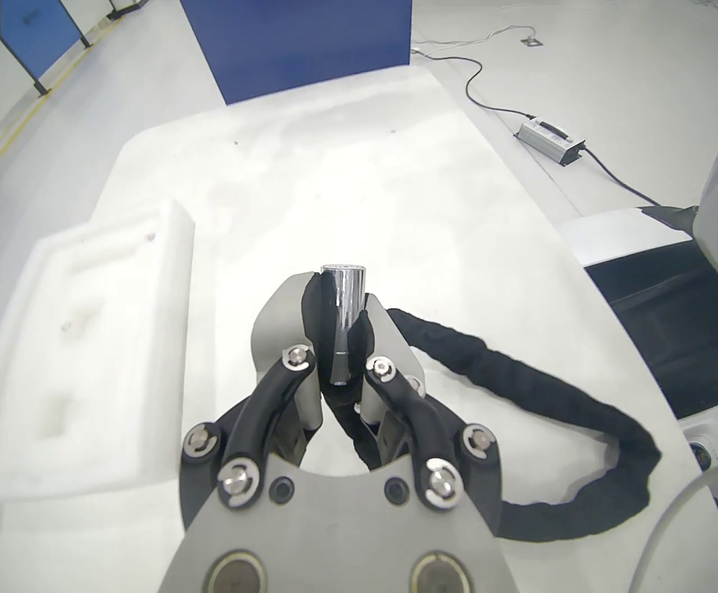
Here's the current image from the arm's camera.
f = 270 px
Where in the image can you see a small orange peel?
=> I'd need a view that shows the small orange peel, and this one doesn't.
is there a black fabric sleeve here
=> yes
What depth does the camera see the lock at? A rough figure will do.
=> I can't find the lock in this picture.
What depth does the camera see the spot at 368,194 at? A rough figure will do.
=> 13 inches
Find a short chrome cylinder. Give the pixel, then the depth in inches.
=> 349,304, 5 inches
